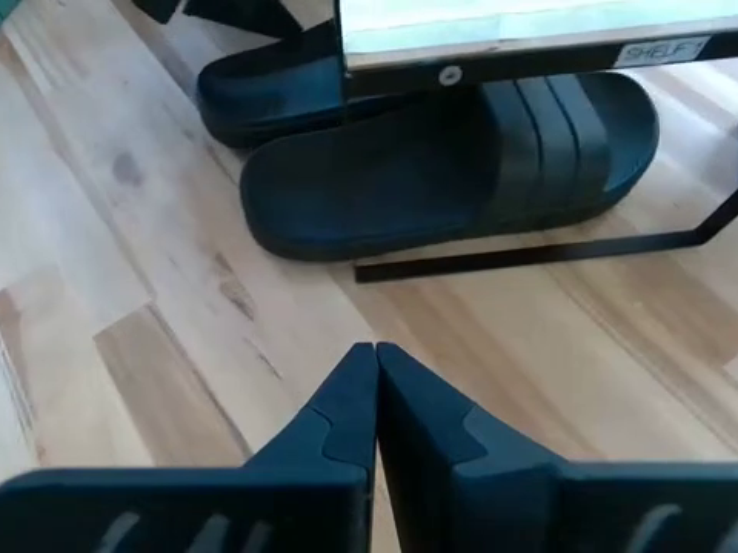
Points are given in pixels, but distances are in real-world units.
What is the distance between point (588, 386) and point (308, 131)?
220 millimetres

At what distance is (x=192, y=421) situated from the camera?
0.255m

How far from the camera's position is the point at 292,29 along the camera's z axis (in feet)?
1.145

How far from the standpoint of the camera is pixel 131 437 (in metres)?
0.250

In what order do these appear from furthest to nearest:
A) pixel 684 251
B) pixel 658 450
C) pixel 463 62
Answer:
pixel 684 251 > pixel 658 450 > pixel 463 62

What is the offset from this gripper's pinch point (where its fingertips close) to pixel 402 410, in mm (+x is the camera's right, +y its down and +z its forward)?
(3, 2, -30)

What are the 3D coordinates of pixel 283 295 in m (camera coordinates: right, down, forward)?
(-0.050, 0.011, 0.288)

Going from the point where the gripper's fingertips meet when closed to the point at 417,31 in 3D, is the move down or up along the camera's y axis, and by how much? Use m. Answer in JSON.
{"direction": "up", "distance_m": 0.099}

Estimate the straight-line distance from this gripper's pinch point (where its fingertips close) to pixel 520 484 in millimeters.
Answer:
67

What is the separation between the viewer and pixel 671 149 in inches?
13.29

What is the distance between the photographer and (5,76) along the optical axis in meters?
0.372

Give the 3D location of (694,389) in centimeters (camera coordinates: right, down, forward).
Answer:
(16.6, 5.8, 26.6)

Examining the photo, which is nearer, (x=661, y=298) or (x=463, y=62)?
(x=463, y=62)

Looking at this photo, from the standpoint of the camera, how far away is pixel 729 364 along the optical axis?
0.893 feet

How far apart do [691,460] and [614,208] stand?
0.481 feet

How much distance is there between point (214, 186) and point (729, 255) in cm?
31.4

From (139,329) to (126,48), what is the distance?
0.247 m

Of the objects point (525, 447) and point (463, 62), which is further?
point (463, 62)

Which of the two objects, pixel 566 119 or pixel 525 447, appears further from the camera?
pixel 566 119

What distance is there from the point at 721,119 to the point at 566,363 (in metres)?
0.215

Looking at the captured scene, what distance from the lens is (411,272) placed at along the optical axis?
0.965 feet

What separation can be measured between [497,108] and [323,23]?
0.549ft

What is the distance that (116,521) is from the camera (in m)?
0.034

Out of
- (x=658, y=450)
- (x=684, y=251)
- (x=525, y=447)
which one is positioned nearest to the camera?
(x=525, y=447)

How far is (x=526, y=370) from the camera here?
10.60 inches

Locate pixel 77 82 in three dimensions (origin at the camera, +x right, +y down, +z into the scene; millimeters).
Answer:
(-226, -151, 368)

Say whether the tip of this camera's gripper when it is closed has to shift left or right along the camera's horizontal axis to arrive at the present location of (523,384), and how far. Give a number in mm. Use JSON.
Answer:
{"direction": "right", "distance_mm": 77}
